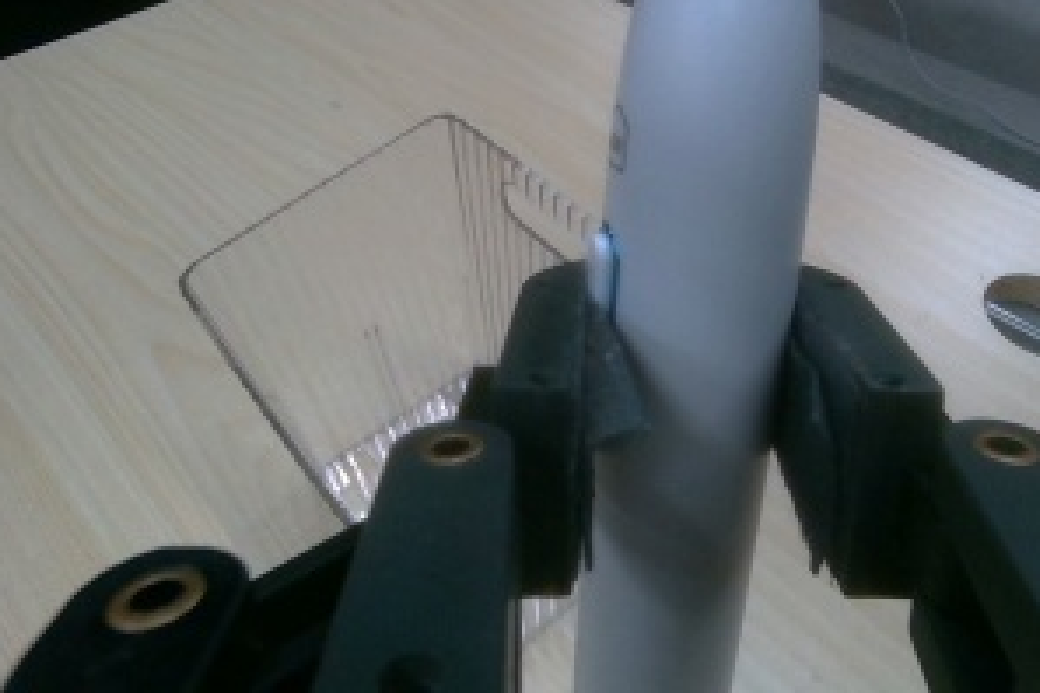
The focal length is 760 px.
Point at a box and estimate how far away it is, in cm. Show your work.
Location: (379, 309)
Edges: (262, 407), (495, 146)
Span in the image = √((495 - 262)² + (407 - 146)²) = 350 px
Actual span ≈ 10.9 cm
Distance from the camera = focal length · actual span / span in the image = 760 · 10.9 / 350 = 23.7 cm
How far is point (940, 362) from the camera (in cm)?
31.6
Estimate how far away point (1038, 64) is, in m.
1.723
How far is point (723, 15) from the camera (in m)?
0.078
